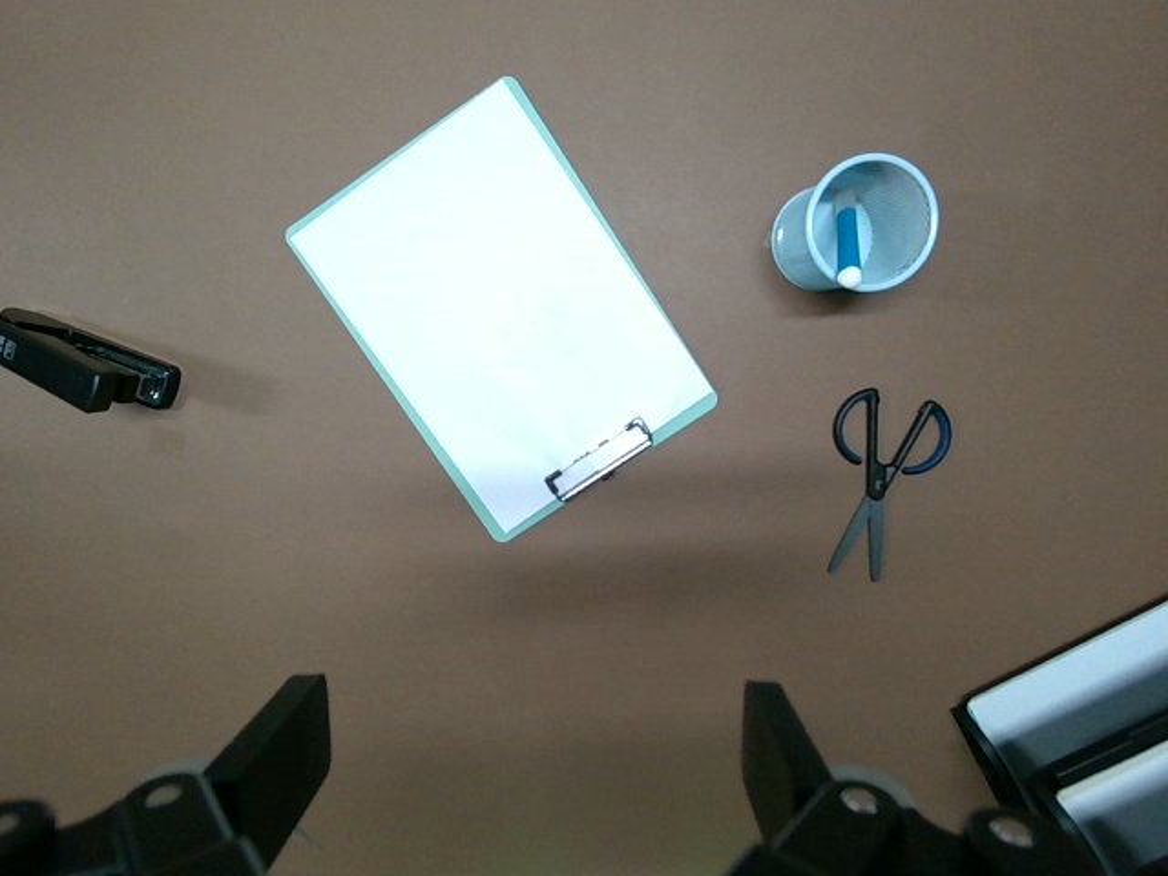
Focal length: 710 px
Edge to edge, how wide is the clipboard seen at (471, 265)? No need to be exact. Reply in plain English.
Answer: Roughly 22 cm.
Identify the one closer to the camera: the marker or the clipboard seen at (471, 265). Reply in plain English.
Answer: Looks like the marker.
